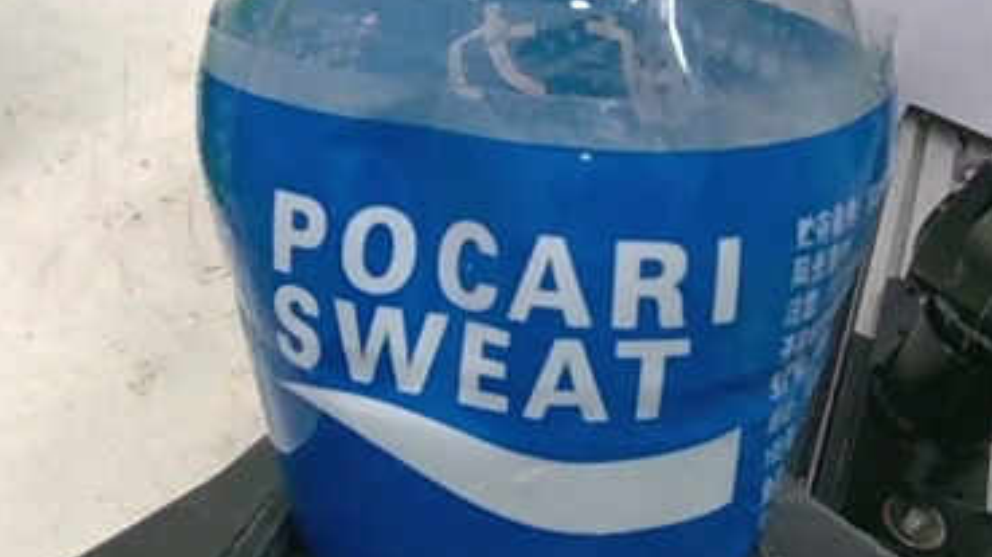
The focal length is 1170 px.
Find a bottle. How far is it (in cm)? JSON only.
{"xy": [547, 84], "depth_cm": 7.1}
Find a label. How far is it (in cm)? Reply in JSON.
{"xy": [539, 313], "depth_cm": 7.5}
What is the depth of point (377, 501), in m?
0.086
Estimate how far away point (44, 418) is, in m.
0.457
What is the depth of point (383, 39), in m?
0.072
